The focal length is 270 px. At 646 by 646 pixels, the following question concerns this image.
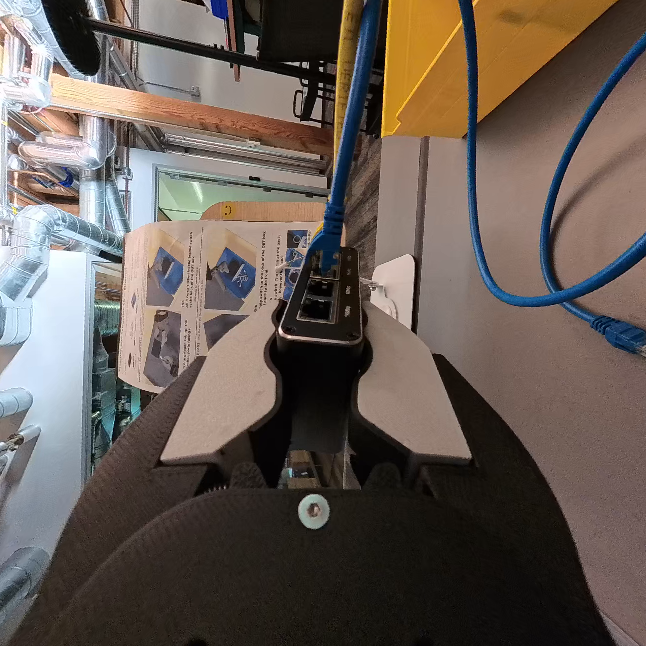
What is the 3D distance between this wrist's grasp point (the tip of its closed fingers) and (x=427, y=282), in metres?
0.302

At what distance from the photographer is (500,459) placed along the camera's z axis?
6.2 centimetres

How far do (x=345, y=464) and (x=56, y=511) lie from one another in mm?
2592

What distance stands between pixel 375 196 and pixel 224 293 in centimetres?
234.1

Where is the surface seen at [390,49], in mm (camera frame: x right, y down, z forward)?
(82, -329, 326)

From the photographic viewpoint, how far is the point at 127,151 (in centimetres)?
348.1

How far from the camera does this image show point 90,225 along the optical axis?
250.4 cm

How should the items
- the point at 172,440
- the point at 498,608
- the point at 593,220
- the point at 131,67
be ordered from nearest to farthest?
the point at 498,608 → the point at 172,440 → the point at 593,220 → the point at 131,67

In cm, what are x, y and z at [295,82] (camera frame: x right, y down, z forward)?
(-44.0, -380.8, 429.9)

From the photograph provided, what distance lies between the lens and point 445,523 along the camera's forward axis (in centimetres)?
4.8

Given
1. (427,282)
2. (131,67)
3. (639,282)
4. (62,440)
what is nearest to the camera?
(639,282)

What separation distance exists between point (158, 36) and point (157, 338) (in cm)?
185.7

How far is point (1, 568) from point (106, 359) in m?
1.804

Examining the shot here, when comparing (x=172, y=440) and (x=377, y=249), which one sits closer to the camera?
(x=172, y=440)

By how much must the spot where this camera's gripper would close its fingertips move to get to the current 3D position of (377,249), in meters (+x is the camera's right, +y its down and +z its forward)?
(0.117, -0.148, 0.432)

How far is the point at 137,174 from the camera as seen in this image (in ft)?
11.550

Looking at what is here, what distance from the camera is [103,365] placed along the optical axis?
3107 millimetres

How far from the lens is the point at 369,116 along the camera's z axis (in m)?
2.320

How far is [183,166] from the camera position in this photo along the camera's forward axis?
143.80 inches

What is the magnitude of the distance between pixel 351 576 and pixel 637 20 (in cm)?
34.9

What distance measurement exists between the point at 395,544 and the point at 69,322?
3.113 m

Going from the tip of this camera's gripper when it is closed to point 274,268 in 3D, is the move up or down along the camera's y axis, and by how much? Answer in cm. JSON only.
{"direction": "up", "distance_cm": 7.3}

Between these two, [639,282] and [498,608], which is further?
[639,282]

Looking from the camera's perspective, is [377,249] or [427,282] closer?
[427,282]

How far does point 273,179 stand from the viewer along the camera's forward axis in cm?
389.5

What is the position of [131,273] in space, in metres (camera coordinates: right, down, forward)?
(-0.354, -0.091, 0.501)

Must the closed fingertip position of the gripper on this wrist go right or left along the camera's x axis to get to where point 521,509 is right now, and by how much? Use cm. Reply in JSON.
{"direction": "right", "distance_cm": 4.0}
